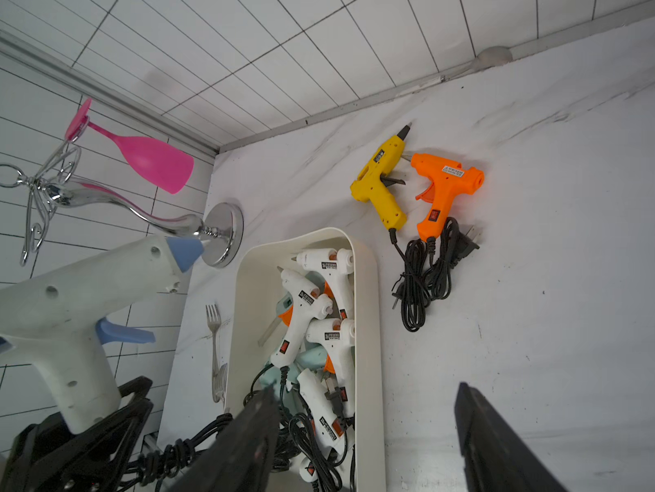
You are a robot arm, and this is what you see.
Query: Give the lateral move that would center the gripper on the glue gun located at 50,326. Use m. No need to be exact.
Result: left 0.27
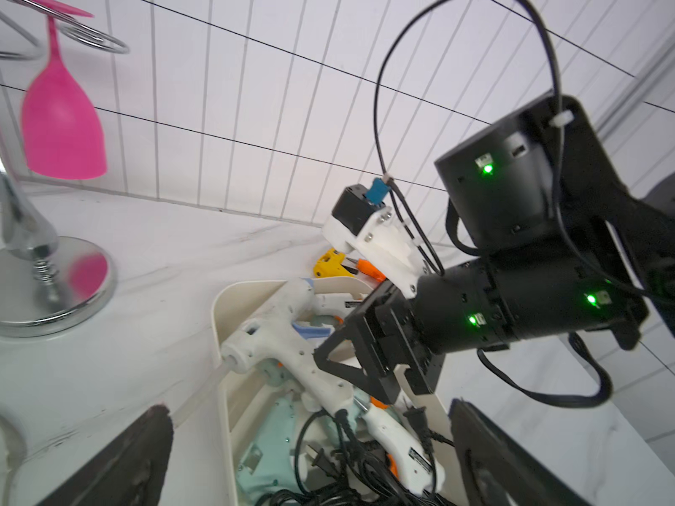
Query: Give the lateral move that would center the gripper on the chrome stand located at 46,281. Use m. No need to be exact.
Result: left 0.32
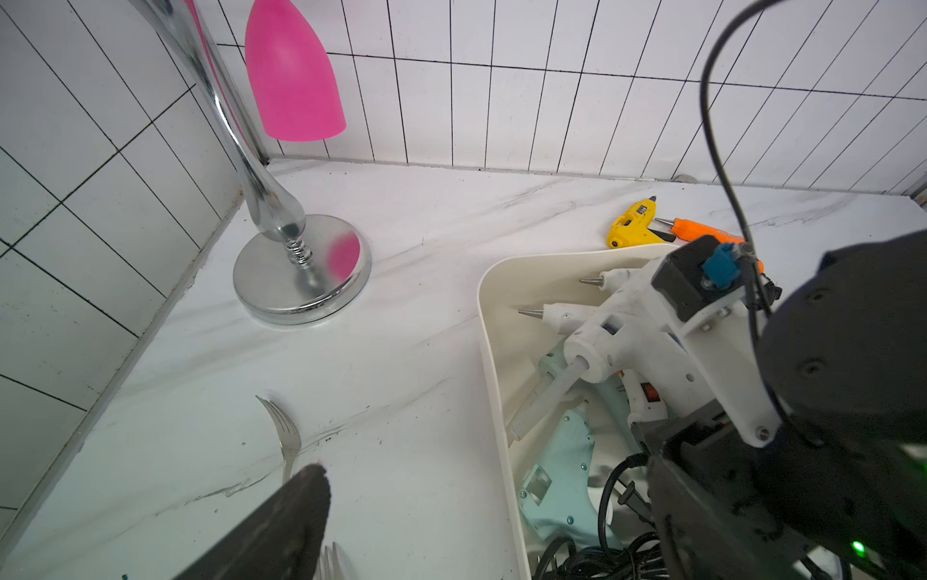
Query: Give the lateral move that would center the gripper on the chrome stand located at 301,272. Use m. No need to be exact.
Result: left 0.20
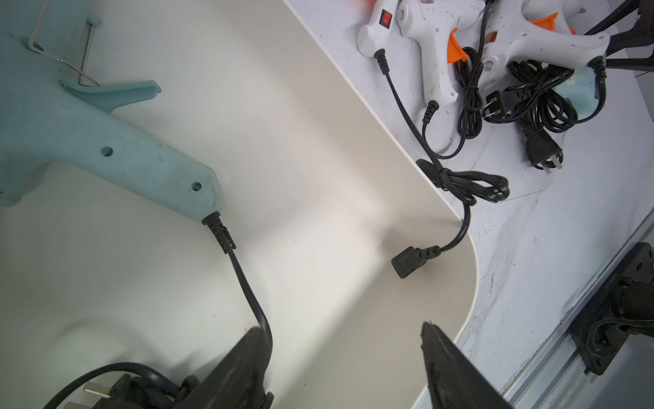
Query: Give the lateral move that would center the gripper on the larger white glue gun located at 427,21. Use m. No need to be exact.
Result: right 0.09
